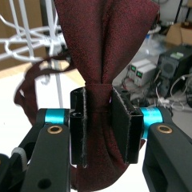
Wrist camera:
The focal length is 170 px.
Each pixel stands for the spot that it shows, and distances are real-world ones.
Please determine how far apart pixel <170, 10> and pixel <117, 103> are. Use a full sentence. distance from pixel <170, 10> to pixel <117, 103> is roughly 350 cm
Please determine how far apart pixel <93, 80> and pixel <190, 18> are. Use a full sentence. distance from pixel <93, 80> to pixel <190, 18> is roughly 336 cm
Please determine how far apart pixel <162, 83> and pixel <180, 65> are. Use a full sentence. distance from pixel <162, 83> to pixel <180, 65> is roughly 21 cm
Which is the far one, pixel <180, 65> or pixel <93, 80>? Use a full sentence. Looking at pixel <180, 65> and pixel <93, 80>, the one further back is pixel <180, 65>.
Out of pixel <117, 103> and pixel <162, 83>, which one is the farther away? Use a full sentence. Between pixel <117, 103> and pixel <162, 83>, the greater distance from the camera belongs to pixel <162, 83>.
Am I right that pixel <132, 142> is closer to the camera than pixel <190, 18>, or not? yes
